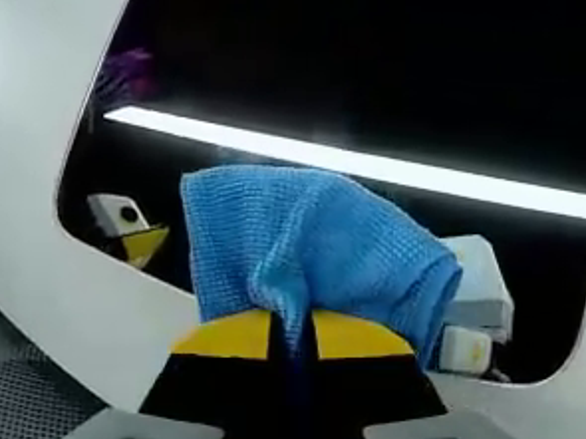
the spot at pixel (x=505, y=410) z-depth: 12.0 centimeters
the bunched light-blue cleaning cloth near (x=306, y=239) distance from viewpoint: 11.6 centimeters
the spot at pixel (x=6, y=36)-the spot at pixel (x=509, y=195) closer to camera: the spot at pixel (x=509, y=195)
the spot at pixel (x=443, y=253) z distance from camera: 11.4 centimeters
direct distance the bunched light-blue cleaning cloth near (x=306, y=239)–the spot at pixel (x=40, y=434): 19.0 centimeters
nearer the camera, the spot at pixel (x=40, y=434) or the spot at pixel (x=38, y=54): the spot at pixel (x=40, y=434)
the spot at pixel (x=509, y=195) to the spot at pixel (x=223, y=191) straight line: 9.2 centimeters
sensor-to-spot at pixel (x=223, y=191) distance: 12.3 centimeters
